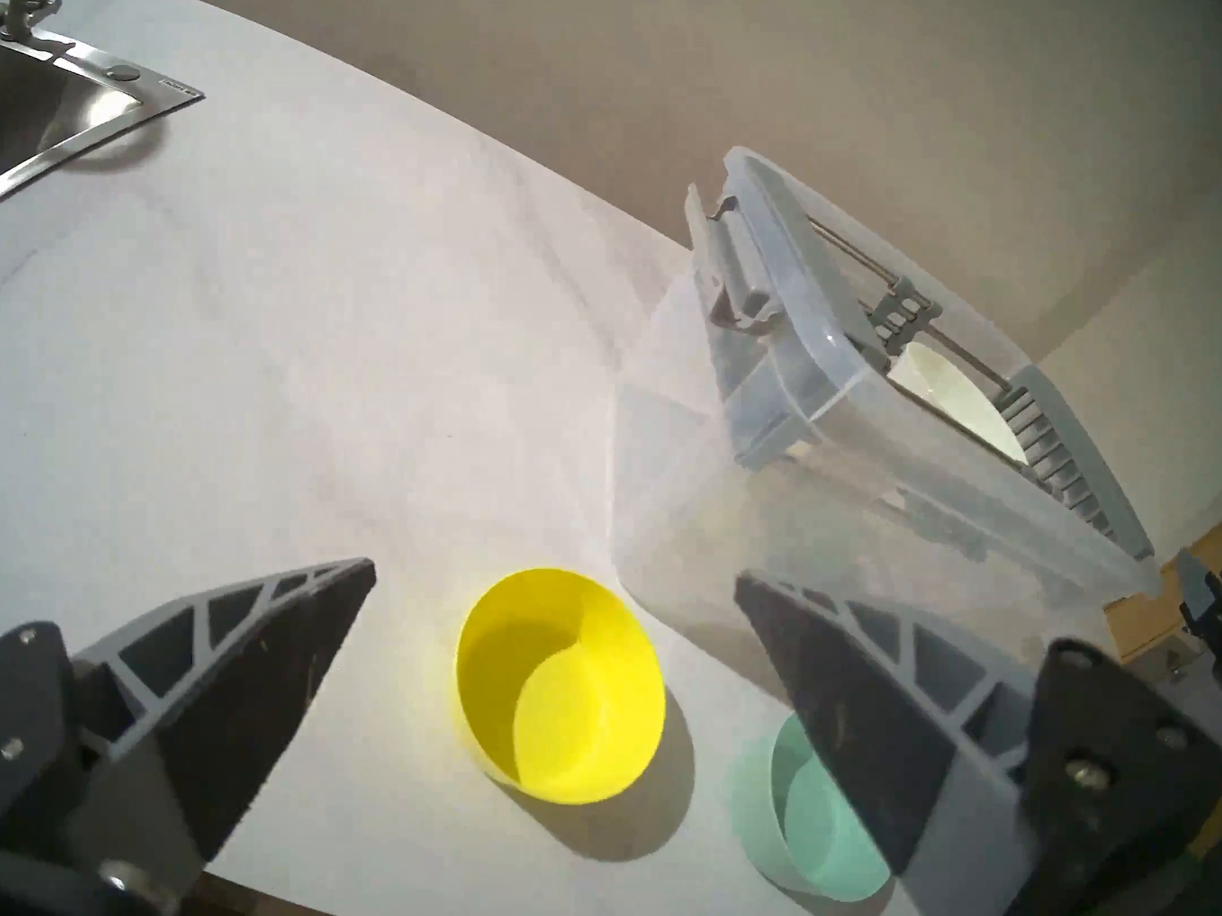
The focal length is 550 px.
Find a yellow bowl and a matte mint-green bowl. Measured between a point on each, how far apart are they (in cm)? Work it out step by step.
Yellow bowl: at (557, 674), depth ≈ 31.4 cm
Matte mint-green bowl: at (783, 845), depth ≈ 25.6 cm
Difference in the image plane ≈ 14.1 cm
Depth difference = 31.4 - 25.6 = 5.8 cm
Total distance = sqrt(difference in the image plane^2 + depth difference^2) = sqrt(14.1^2 + 5.8^2) = 15.2 cm
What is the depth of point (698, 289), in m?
0.396
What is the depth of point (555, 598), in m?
0.317
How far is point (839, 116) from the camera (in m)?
0.912
